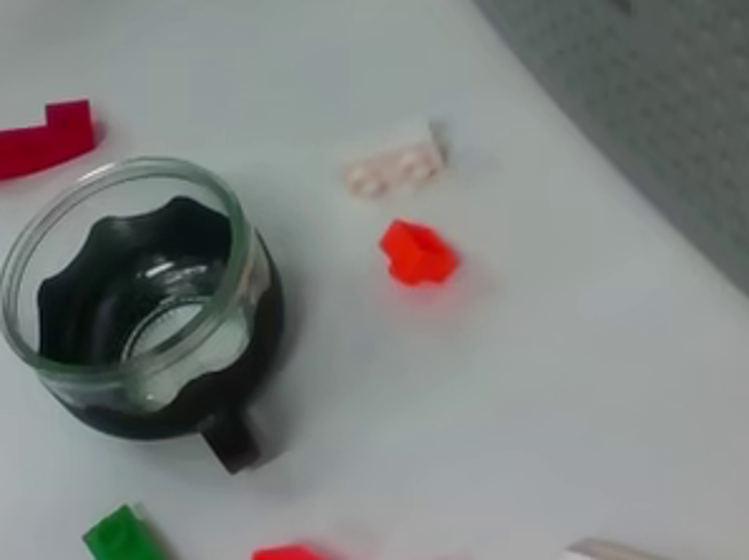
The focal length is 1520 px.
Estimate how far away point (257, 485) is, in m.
0.421
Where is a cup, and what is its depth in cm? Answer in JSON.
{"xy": [142, 292], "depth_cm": 46.0}
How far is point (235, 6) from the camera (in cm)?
54.3
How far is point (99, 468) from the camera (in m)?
0.446
